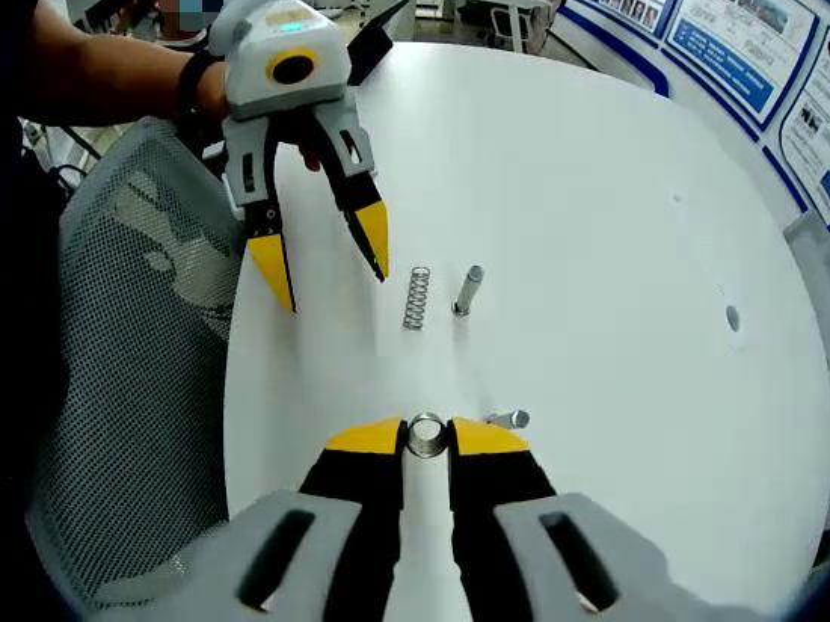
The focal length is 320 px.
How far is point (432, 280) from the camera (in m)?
0.275
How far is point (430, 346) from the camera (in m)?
0.244
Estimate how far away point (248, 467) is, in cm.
17.8
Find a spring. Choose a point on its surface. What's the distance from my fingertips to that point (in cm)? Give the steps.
Where the fingertips would meet: pixel (437, 417), depth ≈ 12.5 cm
Spring: pixel (414, 319), depth ≈ 25.2 cm
Forward = object depth - fingertip depth = 25.2 - 12.5 = 12.7 cm
Right of the fingertips ≈ -1.5 cm
Down from the fingertips ≈ -2.3 cm
Distance = √(forward² + right² + down²) = √(12.7² + (-1.5)² + (-2.3)²) = 13.0 cm
